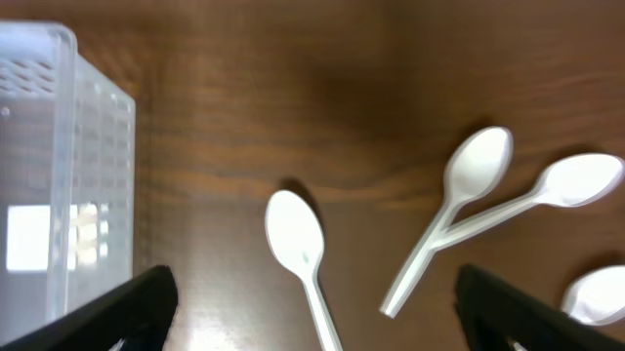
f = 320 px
Does the end effector need a leftward or rightward shift to align with the white spoon near column 582, row 176?
A: left
B: right
B: right
What forward advance puts the fingertips level with the white spoon near column 582, row 176?
A: 10.2 cm
B: 16.2 cm
B: 16.2 cm
